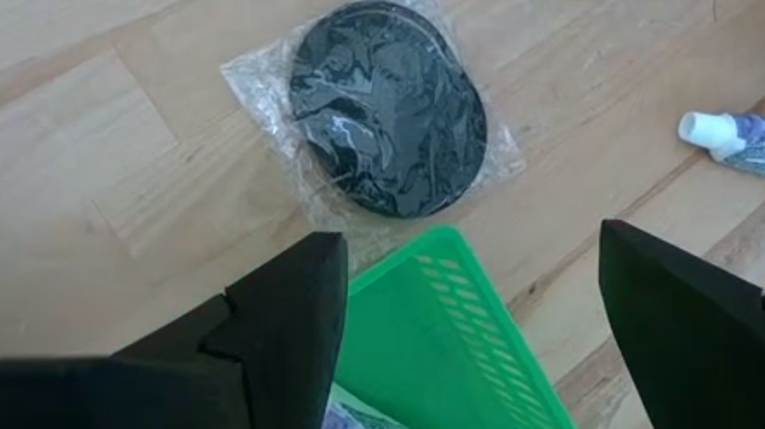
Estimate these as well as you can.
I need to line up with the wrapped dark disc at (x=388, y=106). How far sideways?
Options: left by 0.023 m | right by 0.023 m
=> left by 0.023 m
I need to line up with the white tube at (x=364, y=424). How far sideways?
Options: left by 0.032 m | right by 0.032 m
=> left by 0.032 m
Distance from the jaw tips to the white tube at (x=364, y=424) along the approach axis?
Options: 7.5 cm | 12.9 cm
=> 7.5 cm
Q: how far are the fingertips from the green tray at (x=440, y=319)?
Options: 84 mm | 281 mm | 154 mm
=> 154 mm
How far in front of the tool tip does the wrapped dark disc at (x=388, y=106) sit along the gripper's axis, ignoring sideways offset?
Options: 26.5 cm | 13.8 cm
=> 13.8 cm
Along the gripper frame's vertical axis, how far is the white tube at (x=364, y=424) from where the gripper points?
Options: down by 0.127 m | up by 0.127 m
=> down by 0.127 m
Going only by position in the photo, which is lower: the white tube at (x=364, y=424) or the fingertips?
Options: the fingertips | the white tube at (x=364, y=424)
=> the white tube at (x=364, y=424)
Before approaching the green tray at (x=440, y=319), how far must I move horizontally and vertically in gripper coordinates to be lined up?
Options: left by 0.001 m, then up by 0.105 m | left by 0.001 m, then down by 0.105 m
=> left by 0.001 m, then down by 0.105 m
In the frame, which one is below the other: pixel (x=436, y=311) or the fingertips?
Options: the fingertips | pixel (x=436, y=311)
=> pixel (x=436, y=311)
